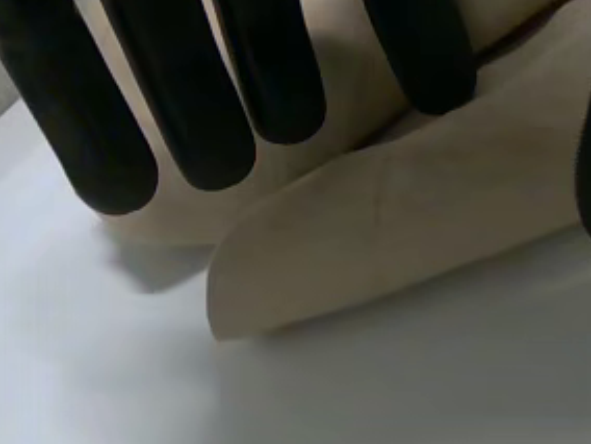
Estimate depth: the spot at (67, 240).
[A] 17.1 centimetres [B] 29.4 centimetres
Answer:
[B] 29.4 centimetres
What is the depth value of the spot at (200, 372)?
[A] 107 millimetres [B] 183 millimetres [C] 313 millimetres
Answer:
[B] 183 millimetres
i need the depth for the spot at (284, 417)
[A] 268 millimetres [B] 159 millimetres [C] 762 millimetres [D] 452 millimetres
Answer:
[B] 159 millimetres
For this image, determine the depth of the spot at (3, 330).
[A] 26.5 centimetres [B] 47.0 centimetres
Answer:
[A] 26.5 centimetres
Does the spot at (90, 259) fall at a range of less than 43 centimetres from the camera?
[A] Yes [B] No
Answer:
[A] Yes
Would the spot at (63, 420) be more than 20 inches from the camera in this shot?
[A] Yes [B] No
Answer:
[B] No
